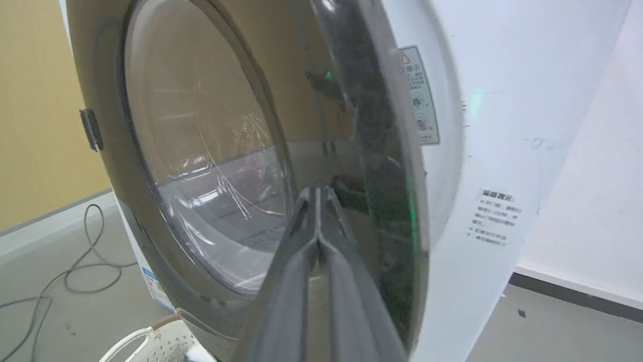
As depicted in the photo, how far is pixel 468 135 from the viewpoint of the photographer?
0.203m

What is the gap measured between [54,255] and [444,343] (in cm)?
108.2

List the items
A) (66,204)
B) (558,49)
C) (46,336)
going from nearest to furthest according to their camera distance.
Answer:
(558,49) < (46,336) < (66,204)

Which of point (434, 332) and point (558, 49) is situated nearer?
point (558, 49)

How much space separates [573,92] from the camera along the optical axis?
16.7 cm

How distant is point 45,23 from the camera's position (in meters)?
0.691

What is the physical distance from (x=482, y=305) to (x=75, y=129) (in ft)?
3.844

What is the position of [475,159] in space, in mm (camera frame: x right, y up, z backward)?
(118, 17, -207)

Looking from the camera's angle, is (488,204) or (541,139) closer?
(541,139)

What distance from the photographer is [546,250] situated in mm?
685

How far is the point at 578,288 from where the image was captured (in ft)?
2.229

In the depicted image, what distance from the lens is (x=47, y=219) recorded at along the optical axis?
0.840 meters

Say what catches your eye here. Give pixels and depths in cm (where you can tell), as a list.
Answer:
- big white front-loading washing machine (491, 150): 20.0 cm
- bulging clear glass window (210, 150)

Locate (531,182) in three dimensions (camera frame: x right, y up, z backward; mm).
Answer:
(154, -1, -198)

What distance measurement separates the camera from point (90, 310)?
62.9 centimetres

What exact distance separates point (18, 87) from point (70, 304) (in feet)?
2.021

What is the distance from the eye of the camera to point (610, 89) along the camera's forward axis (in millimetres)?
515

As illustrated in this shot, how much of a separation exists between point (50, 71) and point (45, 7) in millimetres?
173
